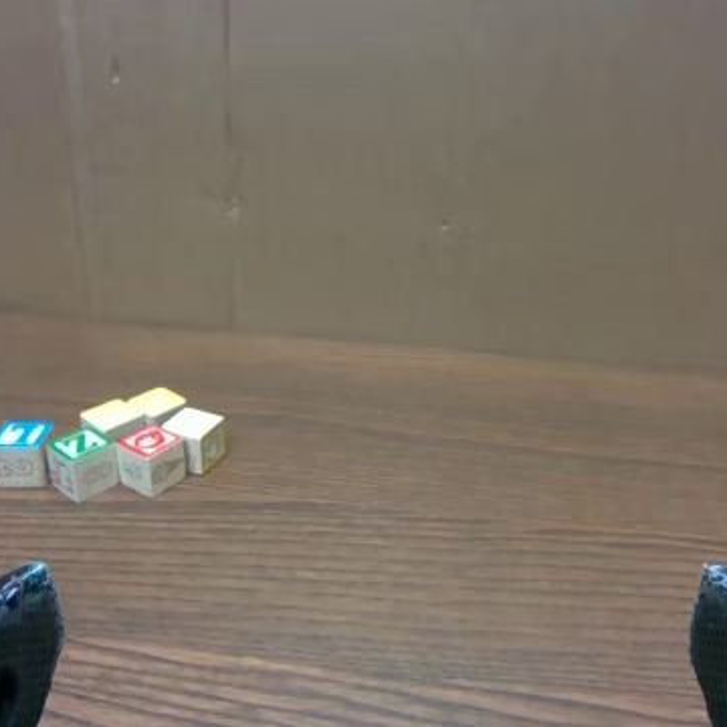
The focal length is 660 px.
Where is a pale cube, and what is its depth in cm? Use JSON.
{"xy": [17, 447], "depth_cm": 39.3}
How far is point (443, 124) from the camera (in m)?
0.547
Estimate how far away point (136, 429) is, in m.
0.430
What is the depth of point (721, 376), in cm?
61.2
